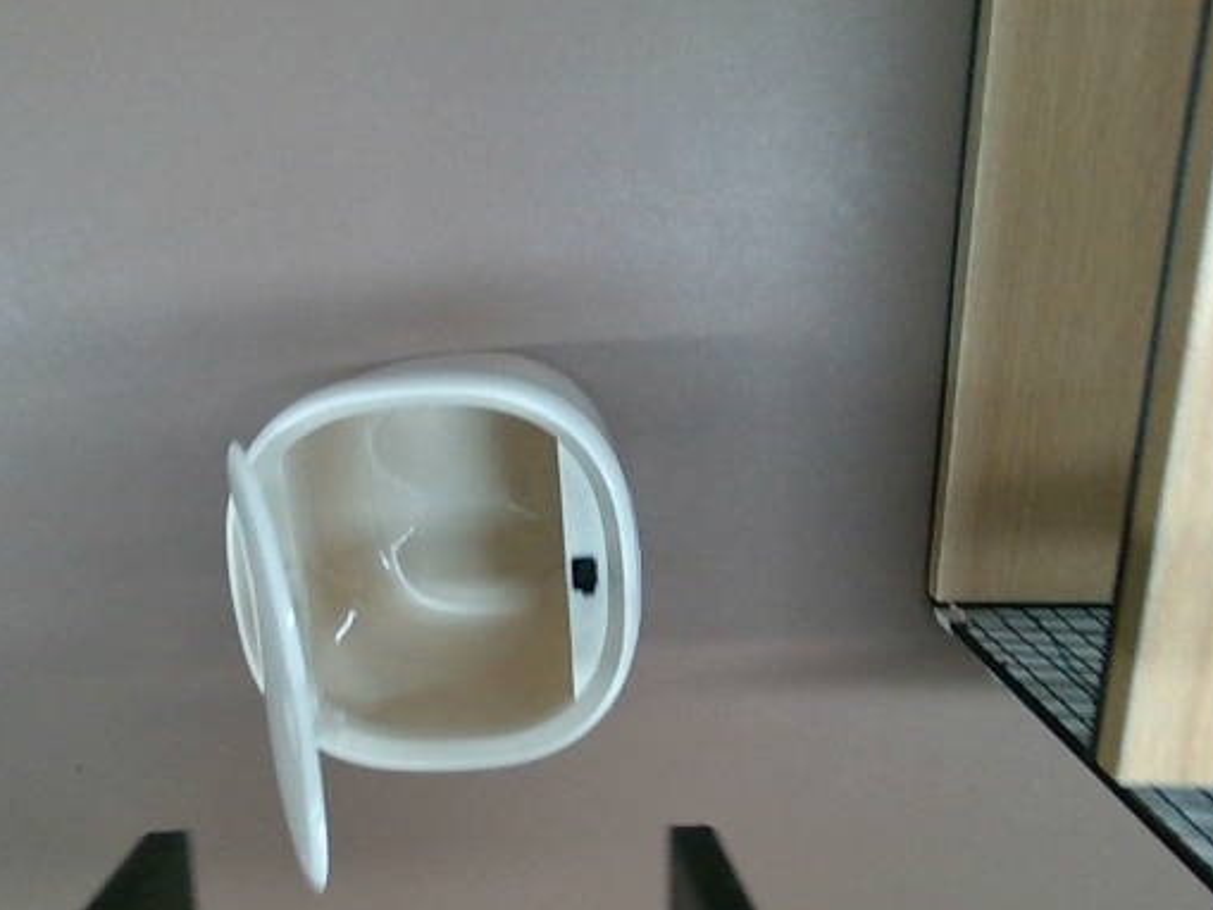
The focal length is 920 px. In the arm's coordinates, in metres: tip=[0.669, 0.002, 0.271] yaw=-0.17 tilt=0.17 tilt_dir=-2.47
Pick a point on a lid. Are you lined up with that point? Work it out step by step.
Lid: at (282, 649)
Spot straight below the gripper: (545, 479)
Gap right in the image ≈ -0.070 m
Gap up in the image ≈ -0.018 m
Image right, in the arm's axes = (cos(yaw), sin(yaw)) = (cos(-0.17), sin(-0.17)) = (0.986, -0.169)
Image up, in the arm's axes = (-sin(yaw), cos(yaw)) = (0.169, 0.986)
Move = gap right · image right + gap up · image up = -0.070 · (0.986, -0.169) + (-0.018) · (0.169, 0.986) = (-0.072, -0.006) m
New position = tip + move = (0.669, 0.002) + (-0.072, -0.006) = (0.597, -0.004) m
Length of the move = √((-0.072)² + (-0.006)²) = 0.072 m
Lined up (within 0.02 m)? 0.072 ≥ 0.02, so no
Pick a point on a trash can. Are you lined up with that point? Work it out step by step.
Trash can: at (434, 546)
Spot straight below the gripper: (545, 479)
Gap right in the image ≈ -0.051 m
Gap up in the image ≈ -0.031 m
Image right, in the arm's axes = (cos(yaw), sin(yaw)) = (cos(-0.17), sin(-0.17)) = (0.986, -0.169)
Image up, in the arm's axes = (-sin(yaw), cos(yaw)) = (0.169, 0.986)
Move = gap right · image right + gap up · image up = -0.051 · (0.986, -0.169) + (-0.031) · (0.169, 0.986) = (-0.056, -0.022) m
New position = tip + move = (0.669, 0.002) + (-0.056, -0.022) = (0.613, -0.020) m
Length of the move = √((-0.056)² + (-0.022)²) = 0.060 m
Lined up (within 0.02 m)? 0.060 ≥ 0.02, so no
